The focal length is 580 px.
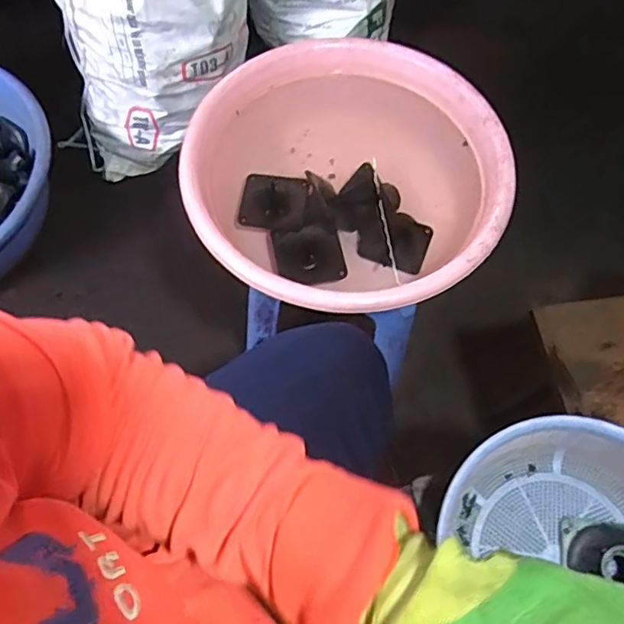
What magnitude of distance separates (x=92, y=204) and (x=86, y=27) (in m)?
0.398

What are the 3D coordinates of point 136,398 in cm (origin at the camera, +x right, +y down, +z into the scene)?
(-9.4, 4.7, 31.1)

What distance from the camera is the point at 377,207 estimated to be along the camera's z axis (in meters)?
0.823

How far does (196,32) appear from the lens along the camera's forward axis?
3.896ft

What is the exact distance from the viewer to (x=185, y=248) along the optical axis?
3.569 feet

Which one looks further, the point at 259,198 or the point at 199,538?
the point at 259,198

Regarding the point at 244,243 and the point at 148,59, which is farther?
the point at 148,59

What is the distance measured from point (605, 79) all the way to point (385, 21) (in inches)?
25.08

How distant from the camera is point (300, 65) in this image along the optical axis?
2.794ft

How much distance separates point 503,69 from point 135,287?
141.2 centimetres

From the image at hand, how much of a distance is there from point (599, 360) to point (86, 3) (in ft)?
3.754

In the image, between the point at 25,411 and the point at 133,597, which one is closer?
the point at 133,597

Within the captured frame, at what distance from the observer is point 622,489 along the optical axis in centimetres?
63.1

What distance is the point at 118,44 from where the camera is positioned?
3.889 feet

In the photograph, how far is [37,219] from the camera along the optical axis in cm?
122.8

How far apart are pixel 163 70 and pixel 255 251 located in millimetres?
624

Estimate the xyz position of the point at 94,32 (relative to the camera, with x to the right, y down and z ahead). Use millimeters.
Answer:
(-456, -585, 1212)

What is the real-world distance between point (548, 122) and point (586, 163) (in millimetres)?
180

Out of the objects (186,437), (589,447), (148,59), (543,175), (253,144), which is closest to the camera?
(186,437)

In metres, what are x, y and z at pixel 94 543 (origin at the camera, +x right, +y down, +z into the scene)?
(-0.081, 0.086, 0.214)

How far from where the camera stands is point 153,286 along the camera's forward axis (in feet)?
3.339

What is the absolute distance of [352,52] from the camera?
85.4cm

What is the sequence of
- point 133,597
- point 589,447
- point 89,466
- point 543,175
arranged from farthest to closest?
point 543,175, point 589,447, point 89,466, point 133,597
